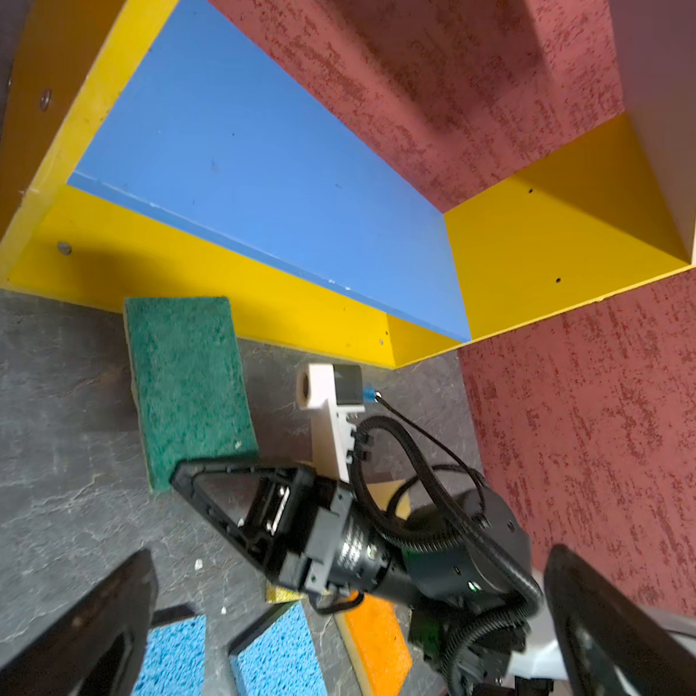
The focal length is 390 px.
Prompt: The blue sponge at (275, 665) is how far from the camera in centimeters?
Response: Around 34.0 cm

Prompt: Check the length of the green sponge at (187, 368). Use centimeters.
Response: Around 10.3 cm

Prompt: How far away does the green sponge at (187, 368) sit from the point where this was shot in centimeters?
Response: Around 26.3 cm

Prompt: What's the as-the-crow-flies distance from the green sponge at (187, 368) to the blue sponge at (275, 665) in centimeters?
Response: Around 26.1 cm

